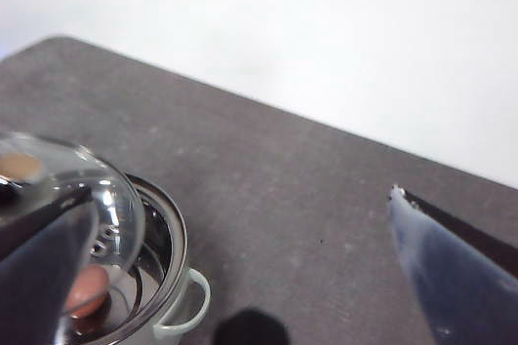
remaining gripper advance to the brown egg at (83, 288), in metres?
0.238 metres
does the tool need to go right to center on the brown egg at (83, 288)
no
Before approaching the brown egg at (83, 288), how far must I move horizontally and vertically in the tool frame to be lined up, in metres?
0.162 metres left, then 0.257 metres down
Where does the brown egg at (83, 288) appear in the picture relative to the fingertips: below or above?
below
